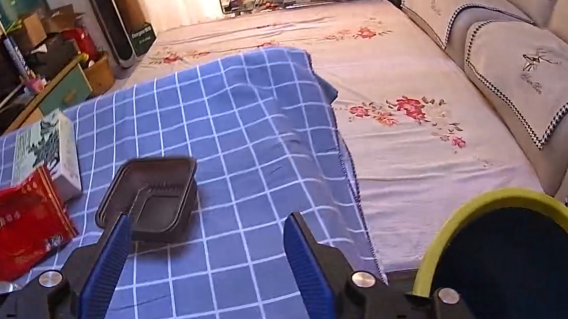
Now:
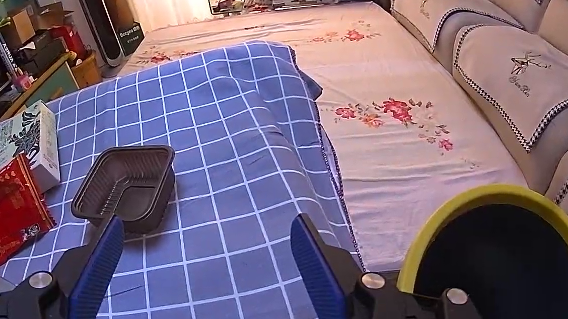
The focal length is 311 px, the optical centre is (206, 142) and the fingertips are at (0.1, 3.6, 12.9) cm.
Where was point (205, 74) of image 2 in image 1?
[223, 81]
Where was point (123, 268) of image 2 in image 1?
[149, 277]
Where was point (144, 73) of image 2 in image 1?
[162, 80]
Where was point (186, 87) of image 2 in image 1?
[204, 95]
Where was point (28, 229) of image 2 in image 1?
[51, 239]
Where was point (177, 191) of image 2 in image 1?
[200, 201]
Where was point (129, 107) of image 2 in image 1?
[148, 116]
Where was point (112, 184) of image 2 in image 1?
[134, 194]
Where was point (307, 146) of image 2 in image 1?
[325, 153]
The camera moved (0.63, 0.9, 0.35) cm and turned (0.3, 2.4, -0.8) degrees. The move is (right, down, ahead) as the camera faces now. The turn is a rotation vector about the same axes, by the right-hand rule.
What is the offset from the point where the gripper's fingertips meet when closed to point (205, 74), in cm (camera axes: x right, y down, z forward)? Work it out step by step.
Same point in image 1: (223, 81)
Lens distortion: small
Corrected for the turn = (223, 81) rotated by (-0.3, -2.4, 0.8) degrees = (211, 83)
Shift in y = 83 − 74 = 9 px, too small to triangulate
Estimated depth ≈ 33.3 cm
Right of the camera = (x − centre x) × depth / focal length = (205 − 206) × 33.3 / 311 = -0.1 cm
Down from the camera = (y − centre y) × depth / focal length = (74 − 142) × 33.3 / 311 = -7.3 cm
From the fingertips = (right, down, depth) − fingertips = (-0.1, -7.3, 33.3) − (0.1, 3.6, 12.9) = (-0.2, -10.9, 20.4) cm
Is that point where the fingertips would close? no
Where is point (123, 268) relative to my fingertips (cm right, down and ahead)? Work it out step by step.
Same point in image 1: (149, 277)
Lens distortion: too large to triangulate
Estimated depth ≈ 19.1 cm
Right of the camera ≈ -5.5 cm
Down from the camera ≈ 8.5 cm
From the fingertips = (right, down, depth) − fingertips = (-5.5, 8.5, 19.1) − (0.1, 3.6, 12.9) = (-5.6, 4.9, 6.2) cm
Is that point where the fingertips would close? no
